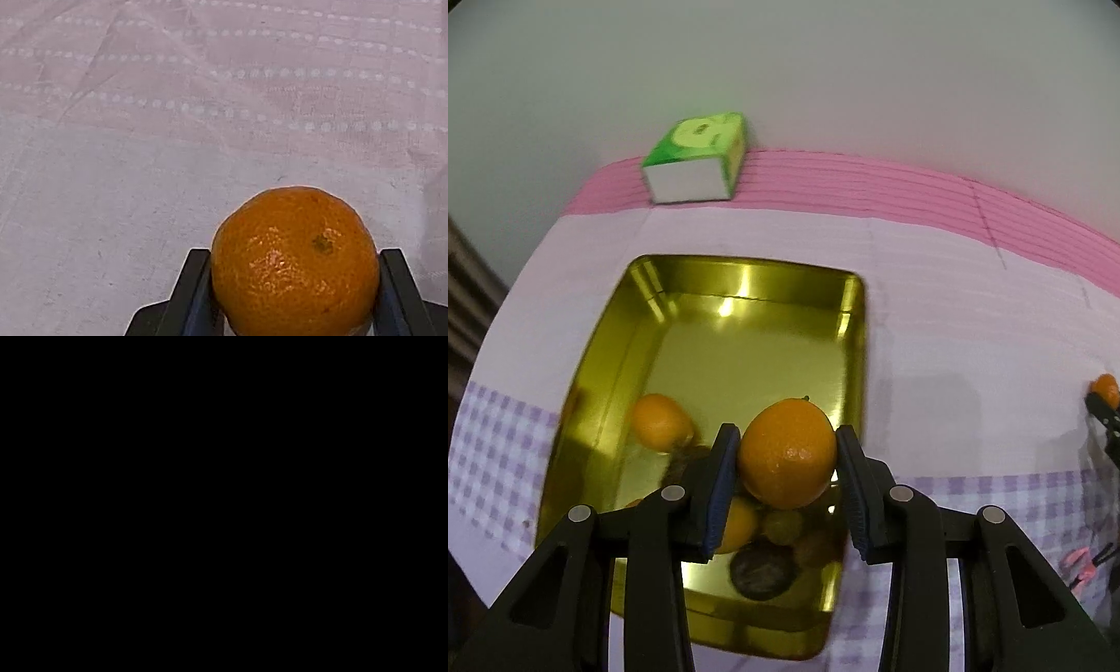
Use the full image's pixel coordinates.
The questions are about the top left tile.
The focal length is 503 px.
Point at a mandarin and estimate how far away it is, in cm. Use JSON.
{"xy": [295, 270], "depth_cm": 10.1}
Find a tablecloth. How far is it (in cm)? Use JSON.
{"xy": [379, 90], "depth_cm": 17.4}
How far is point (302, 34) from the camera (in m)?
0.196
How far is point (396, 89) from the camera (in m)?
0.175
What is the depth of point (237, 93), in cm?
17.6
